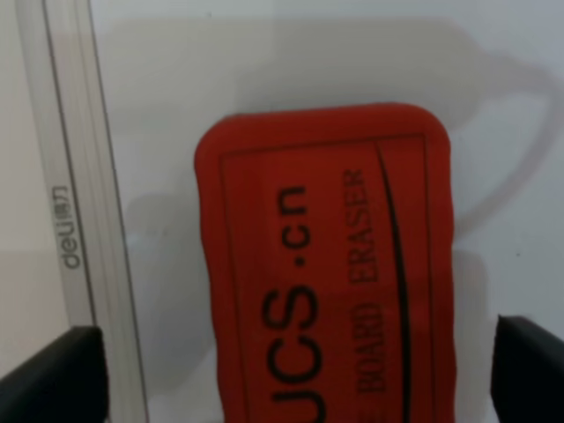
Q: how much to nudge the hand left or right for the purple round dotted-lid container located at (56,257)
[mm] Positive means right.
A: not in view
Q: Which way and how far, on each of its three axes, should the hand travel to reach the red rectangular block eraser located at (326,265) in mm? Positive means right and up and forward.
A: (6, 18, 6)
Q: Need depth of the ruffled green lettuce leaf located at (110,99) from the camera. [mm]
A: can't see any ruffled green lettuce leaf
